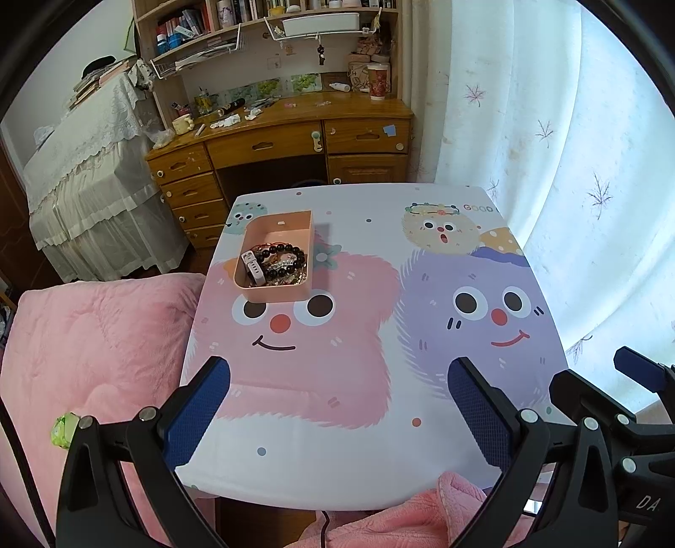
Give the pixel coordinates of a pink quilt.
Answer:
(93,354)

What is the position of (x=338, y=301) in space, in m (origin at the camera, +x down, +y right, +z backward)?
(0.025, 0.004, -0.424)

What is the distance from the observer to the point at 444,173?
659mm

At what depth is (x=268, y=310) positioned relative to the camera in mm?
424

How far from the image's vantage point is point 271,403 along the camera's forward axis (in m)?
0.334

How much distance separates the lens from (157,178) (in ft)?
3.125

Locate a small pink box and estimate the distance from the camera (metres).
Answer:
[279, 224], 0.509 metres

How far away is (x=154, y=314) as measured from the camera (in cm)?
58.5

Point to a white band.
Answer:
(254,267)

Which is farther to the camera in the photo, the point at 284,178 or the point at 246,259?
the point at 284,178

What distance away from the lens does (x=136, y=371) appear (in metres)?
0.495

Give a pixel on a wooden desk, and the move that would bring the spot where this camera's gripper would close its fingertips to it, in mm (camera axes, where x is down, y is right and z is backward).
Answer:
(287, 139), offset (-604, -189, -754)

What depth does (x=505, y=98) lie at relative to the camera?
362mm

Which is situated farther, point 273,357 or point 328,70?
point 328,70

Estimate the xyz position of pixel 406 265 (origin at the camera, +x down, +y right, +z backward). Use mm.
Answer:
(-37, 127, -458)

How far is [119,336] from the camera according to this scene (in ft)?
1.784

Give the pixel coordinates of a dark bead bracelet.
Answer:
[284,253]

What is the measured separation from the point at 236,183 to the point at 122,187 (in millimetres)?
601

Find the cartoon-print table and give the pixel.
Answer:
[363, 401]

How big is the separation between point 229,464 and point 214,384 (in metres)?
0.300

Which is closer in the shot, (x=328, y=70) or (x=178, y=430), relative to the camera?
(x=178, y=430)

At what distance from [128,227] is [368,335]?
1.409 metres

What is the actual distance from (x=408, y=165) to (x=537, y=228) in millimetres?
734
